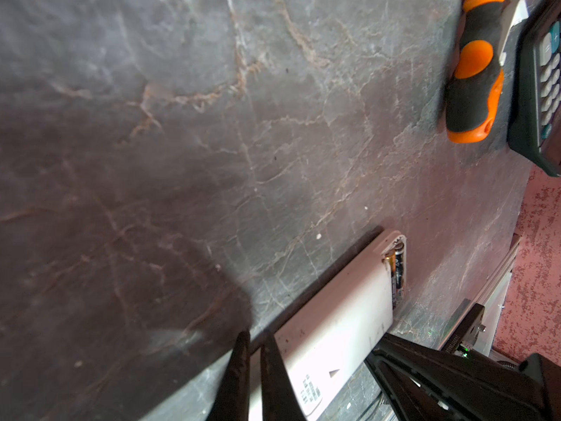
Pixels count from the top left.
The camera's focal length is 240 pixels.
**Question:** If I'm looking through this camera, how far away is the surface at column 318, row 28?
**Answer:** 9.0 cm or so.

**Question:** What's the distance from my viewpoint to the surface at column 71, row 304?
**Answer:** Close to 5.8 cm.

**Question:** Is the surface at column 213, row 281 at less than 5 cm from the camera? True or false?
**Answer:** false

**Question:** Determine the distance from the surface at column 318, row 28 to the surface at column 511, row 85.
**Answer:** About 26.7 cm.

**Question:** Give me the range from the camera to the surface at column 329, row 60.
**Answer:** Depth: 9.7 cm.

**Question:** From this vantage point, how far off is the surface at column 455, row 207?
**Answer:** I'd estimate 23.6 cm.

